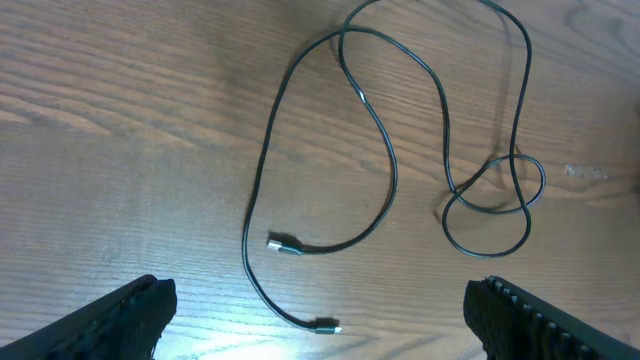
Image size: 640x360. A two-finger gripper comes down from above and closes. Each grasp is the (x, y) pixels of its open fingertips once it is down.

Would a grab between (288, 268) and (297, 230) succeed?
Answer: Yes

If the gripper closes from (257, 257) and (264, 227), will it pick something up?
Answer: No

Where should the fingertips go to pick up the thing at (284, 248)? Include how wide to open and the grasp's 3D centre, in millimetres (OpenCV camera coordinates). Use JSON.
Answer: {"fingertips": [[293, 264], [300, 235]], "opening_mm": 30, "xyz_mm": [-26, 71, 332]}

